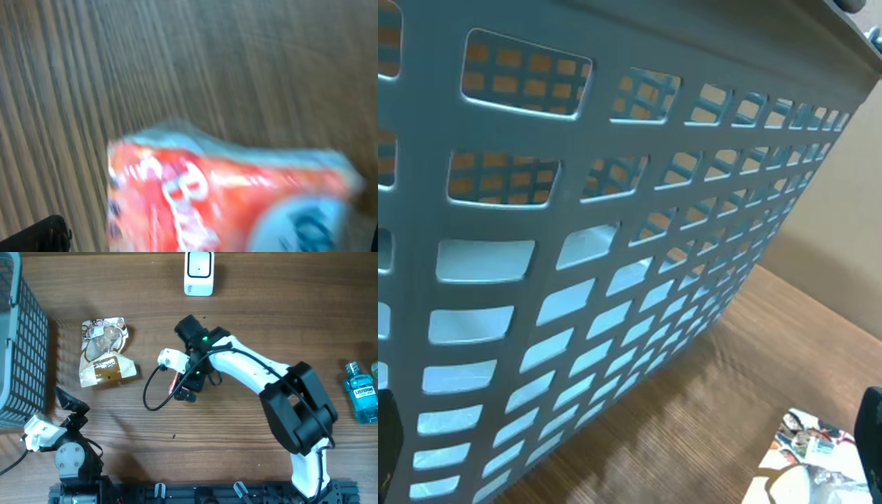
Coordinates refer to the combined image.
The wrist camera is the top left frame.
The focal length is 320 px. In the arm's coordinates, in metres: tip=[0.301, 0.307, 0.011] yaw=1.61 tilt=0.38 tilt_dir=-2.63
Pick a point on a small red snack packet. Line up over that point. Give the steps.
Small red snack packet: pixel (223, 220)
Where the gripper would land: (220, 233)
Error right in the image: about 0.002 m
Error up in the image: about 0.009 m
Image right, in the arm's axes = (cos(yaw), sin(yaw)) = (cos(1.61), sin(1.61)) = (-0.039, 0.999)
Image up, in the arm's axes = (-sin(yaw), cos(yaw)) = (-0.999, -0.039)
Move = error right * image right + error up * image up = 0.002 * (-0.039, 0.999) + 0.009 * (-0.999, -0.039) = (-0.009, 0.002) m
Goal = tip + move = (0.301, 0.307) + (-0.009, 0.002) = (0.292, 0.309) m
Length of the move = sqrt((-0.009)^2 + 0.002^2) = 0.009 m
Lined up to begin with (within 0.02 m)? 0.009 < 0.02, so yes
